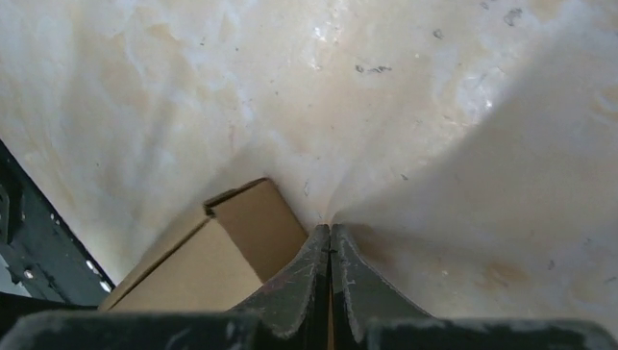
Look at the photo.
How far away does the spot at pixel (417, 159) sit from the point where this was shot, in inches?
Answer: 4.9 inches
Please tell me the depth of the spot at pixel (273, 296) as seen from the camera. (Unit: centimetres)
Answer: 8.5 centimetres
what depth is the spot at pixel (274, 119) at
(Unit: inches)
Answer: 6.0 inches
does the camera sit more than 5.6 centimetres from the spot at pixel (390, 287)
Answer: yes
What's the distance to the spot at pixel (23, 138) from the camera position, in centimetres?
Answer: 29.2 centimetres
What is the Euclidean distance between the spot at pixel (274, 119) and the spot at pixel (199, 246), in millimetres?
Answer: 52 millimetres
